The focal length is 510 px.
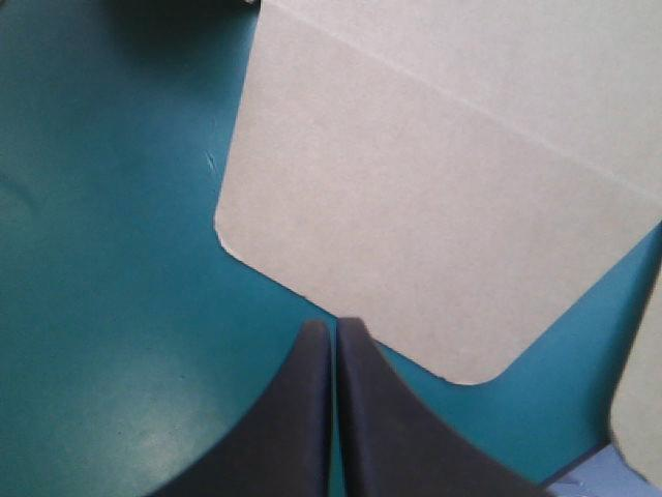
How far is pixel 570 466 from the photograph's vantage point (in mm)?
180

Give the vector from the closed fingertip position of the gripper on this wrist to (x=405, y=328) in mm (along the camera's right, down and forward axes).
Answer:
(26, 6, 61)

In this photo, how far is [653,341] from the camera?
0.19 metres

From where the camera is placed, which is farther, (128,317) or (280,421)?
(128,317)

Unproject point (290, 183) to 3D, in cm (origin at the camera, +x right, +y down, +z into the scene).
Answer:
(-1.3, -1.4, 18.6)

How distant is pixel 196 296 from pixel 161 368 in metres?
0.03

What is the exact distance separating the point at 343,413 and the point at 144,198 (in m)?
0.13

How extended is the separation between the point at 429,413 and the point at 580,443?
0.447 feet

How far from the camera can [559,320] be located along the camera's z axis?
0.611ft

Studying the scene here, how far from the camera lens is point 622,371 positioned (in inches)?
7.30

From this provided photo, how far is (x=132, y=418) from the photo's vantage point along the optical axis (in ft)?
0.60

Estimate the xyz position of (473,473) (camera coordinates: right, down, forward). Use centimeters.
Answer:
(1.7, 3.0, 6.1)

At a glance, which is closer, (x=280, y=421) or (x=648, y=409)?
(x=280, y=421)

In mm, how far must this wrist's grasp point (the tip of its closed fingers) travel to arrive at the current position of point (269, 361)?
73

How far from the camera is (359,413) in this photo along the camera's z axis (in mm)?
78

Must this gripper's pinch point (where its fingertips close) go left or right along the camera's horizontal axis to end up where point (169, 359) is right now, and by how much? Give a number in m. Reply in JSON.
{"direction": "left", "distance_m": 0.059}

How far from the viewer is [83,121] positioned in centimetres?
19.7

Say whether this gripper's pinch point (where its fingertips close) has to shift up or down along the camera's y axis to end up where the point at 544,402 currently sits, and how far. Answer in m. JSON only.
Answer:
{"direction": "down", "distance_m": 0.032}

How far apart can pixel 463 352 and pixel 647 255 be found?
0.258 feet

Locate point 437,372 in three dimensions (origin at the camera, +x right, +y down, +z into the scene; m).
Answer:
(0.039, 0.053, 0.182)

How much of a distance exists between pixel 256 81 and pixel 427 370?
12.2cm

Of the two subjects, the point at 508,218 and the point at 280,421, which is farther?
the point at 508,218

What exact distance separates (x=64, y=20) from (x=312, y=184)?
0.12 m

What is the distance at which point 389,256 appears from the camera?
181 millimetres

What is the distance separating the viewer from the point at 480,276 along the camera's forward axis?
178mm
